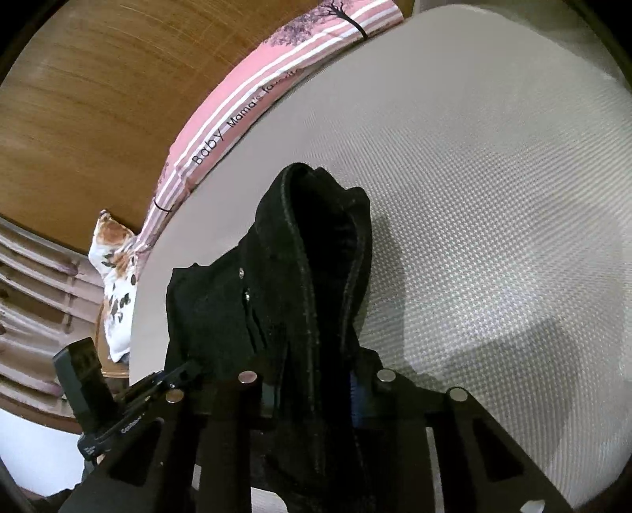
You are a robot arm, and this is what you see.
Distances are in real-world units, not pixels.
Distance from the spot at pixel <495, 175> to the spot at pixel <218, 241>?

Roughly 32.0 cm in a straight line.

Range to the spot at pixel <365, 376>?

Around 7.8 cm.

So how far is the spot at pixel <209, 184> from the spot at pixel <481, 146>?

The distance is about 44.7 cm.

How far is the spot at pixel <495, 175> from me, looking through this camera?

Around 11.5 cm.

